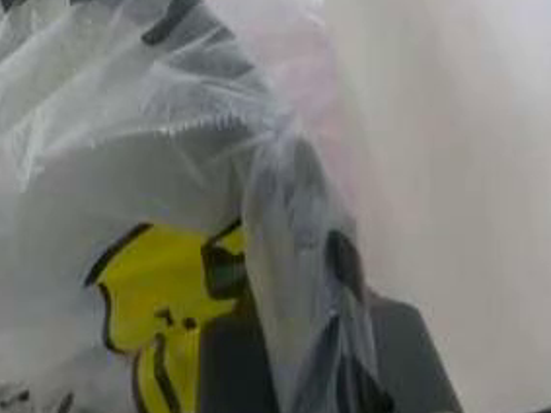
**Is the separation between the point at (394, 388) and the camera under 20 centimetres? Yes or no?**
yes

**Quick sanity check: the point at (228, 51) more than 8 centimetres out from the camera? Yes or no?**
yes

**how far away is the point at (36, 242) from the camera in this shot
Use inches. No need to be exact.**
5 inches

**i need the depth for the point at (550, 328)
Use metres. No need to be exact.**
0.49 metres

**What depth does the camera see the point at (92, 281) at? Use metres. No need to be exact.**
0.13 metres

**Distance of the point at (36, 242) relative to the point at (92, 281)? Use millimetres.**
14 millimetres

